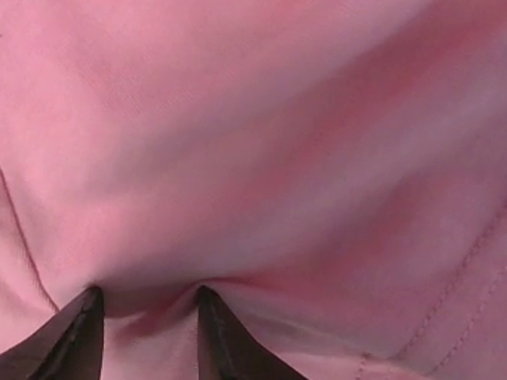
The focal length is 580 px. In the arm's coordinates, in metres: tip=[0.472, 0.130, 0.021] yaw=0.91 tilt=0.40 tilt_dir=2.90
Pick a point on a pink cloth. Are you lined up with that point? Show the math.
Pink cloth: pixel (332, 101)
Spot straight below the gripper: (148, 304)
Gap right in the picture ≈ 0.039 m
Gap up in the picture ≈ 0.053 m
Picture right, in the arm's axes = (cos(yaw), sin(yaw)) = (cos(0.91), sin(0.91)) = (0.614, 0.790)
Picture up, in the arm's axes = (-sin(yaw), cos(yaw)) = (-0.790, 0.614)
Move = gap right × picture right + gap up × picture up = 0.039 × (0.614, 0.790) + 0.053 × (-0.790, 0.614) = (-0.018, 0.063) m
Target = tip + move = (0.472, 0.130) + (-0.018, 0.063) = (0.454, 0.193) m
Length of the move = √((-0.018)² + 0.063²) = 0.066 m
Lined up (within 0.02 m)? 0.066 ≥ 0.02, so no
